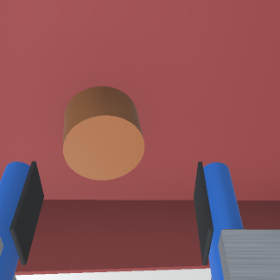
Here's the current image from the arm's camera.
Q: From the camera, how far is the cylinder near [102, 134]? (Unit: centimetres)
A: around 17.6 cm
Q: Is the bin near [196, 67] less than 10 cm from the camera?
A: no
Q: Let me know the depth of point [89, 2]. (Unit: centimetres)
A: around 16.8 cm
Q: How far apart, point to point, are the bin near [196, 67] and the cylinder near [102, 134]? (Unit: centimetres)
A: around 5.9 cm
